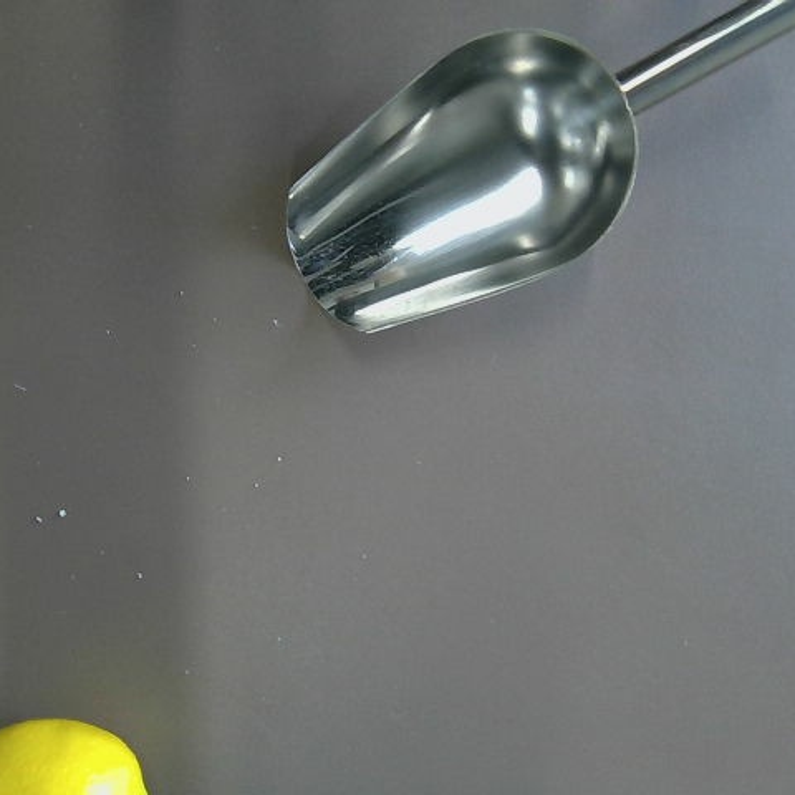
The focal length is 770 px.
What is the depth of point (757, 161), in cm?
35.3
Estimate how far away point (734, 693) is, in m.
0.38
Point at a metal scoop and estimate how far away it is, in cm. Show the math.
Location: (476, 174)
Edges: (490, 35), (621, 209)
Apparent size = √((621 − 490)² + (209 − 35)²) = 218 px
Physical size ≈ 8.8 cm
Distance = focal length × physical size / apparent size = 770 × 8.8 / 218 = 31.1 cm
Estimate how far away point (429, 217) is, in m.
0.33
